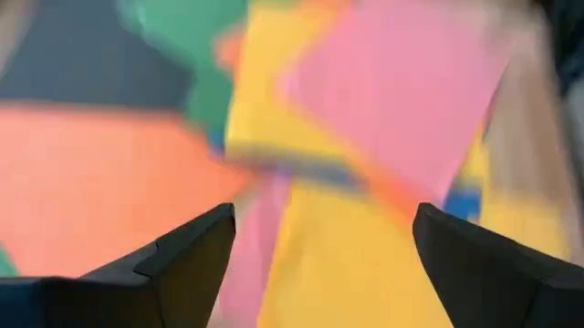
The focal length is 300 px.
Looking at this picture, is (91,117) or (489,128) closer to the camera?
(91,117)

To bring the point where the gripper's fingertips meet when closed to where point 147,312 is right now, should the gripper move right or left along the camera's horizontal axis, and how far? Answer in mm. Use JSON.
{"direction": "left", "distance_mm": 38}

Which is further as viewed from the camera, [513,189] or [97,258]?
[513,189]

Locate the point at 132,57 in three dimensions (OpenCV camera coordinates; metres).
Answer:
(-0.182, -0.123, 0.330)

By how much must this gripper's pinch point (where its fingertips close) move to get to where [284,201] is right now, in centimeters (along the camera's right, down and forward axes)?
(-2.0, 1.7, 19.4)

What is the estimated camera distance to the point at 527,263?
6.2 centimetres

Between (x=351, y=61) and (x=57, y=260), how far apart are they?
37.4 cm

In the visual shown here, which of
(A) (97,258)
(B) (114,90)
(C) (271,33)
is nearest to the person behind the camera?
(A) (97,258)

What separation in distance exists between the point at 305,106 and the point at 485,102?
9.91 inches

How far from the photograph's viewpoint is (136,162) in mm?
289

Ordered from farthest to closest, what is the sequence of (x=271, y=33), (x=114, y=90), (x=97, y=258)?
(x=271, y=33) → (x=114, y=90) → (x=97, y=258)

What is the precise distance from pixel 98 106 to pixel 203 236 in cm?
29.9

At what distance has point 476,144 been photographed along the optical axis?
1.212 feet

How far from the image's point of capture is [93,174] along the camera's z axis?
278 mm

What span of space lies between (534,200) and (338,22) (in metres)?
0.34

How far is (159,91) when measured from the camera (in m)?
0.32

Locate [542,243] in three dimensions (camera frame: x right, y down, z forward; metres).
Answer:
(0.287, 0.089, 0.338)

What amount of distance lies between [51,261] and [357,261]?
275mm

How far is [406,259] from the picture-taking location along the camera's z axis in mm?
306

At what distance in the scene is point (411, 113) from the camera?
0.37m

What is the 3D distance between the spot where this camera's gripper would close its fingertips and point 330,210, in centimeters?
20.4

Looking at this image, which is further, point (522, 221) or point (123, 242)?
point (522, 221)

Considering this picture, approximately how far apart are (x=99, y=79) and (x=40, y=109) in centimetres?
6.1

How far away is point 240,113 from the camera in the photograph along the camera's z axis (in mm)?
326

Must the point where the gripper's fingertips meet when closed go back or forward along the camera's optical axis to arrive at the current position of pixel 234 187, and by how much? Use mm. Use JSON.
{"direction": "forward", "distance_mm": 189}

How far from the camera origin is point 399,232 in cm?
31.4

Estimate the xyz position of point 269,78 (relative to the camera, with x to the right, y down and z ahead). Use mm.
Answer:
(-29, -104, 348)
